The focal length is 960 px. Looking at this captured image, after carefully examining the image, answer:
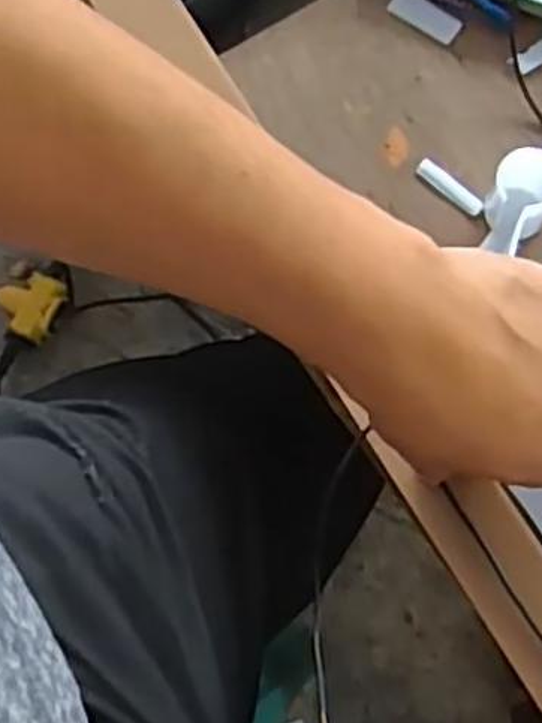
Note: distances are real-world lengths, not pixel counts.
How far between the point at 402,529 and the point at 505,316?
0.85m

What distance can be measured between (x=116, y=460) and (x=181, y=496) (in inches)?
1.47

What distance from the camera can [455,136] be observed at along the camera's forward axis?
0.48m

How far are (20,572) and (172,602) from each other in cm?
7.0

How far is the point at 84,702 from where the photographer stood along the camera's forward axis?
0.38m

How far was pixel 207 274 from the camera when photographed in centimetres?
28.1

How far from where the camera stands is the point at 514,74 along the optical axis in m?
0.49

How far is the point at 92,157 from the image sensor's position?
25.0 centimetres

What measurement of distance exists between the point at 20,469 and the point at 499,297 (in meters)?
0.23

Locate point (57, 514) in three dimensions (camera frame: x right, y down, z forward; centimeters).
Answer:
(-8.8, 6.3, 42.4)

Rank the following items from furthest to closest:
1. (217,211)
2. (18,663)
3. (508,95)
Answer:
(508,95)
(18,663)
(217,211)

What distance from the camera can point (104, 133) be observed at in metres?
0.25

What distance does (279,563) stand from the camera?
2.005 feet

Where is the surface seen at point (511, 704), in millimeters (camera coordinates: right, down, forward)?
(271, 382, 1112)

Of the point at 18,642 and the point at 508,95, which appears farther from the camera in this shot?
the point at 508,95

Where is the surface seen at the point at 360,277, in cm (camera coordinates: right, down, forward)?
(2.7, -2.5, 28.8)

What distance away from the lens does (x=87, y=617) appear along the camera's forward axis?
15.98 inches

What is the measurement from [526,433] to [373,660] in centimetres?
88.0

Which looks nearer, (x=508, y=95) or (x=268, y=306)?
(x=268, y=306)

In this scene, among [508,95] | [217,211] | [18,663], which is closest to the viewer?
[217,211]

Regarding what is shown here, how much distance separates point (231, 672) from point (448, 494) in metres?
0.12

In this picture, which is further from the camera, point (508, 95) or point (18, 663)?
point (508, 95)

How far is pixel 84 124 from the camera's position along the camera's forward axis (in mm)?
248
